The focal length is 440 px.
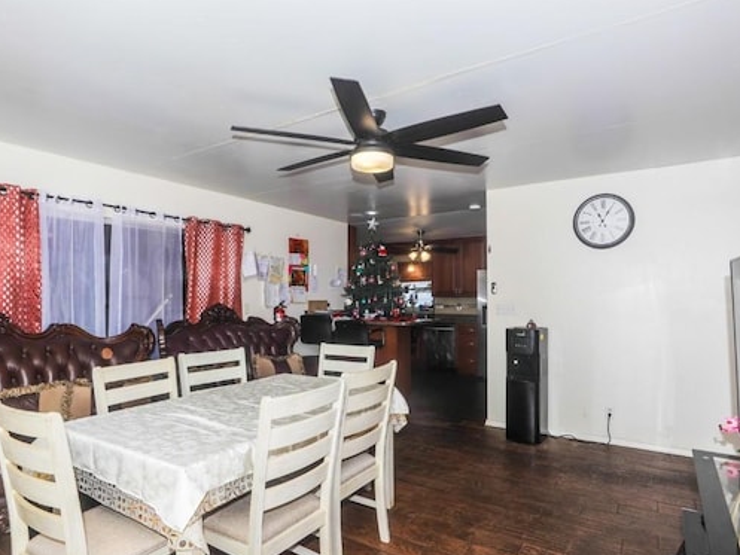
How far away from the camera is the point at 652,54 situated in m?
1.99

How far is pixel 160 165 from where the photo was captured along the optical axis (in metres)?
3.66

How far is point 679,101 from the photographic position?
248 centimetres

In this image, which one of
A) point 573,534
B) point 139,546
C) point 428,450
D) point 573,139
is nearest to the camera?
point 139,546

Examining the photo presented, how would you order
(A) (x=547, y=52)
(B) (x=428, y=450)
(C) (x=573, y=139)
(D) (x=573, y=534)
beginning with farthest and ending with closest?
1. (B) (x=428, y=450)
2. (C) (x=573, y=139)
3. (D) (x=573, y=534)
4. (A) (x=547, y=52)

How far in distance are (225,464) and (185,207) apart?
3300 millimetres

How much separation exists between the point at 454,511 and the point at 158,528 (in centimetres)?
184

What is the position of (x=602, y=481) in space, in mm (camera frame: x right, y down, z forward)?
(1655, 1457, 3161)

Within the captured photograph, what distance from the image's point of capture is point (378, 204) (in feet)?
17.0

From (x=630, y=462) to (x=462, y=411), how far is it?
1.81 metres

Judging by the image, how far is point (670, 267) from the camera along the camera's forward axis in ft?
12.4

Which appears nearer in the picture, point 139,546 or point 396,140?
point 139,546

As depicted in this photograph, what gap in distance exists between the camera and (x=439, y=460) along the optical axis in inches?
139

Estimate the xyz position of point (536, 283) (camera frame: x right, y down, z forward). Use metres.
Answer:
(1.62, 0.06, 4.33)

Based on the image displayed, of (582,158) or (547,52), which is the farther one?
(582,158)

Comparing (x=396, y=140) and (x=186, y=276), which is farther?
(x=186, y=276)

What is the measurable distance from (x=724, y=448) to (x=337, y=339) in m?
3.57

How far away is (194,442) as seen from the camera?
167 cm

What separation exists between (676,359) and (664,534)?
69.0 inches

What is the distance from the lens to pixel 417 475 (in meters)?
3.23

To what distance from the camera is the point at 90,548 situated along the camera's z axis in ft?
4.87

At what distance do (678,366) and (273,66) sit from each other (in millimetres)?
3860

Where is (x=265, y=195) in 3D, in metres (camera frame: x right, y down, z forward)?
(-1.11, -0.87, 4.71)
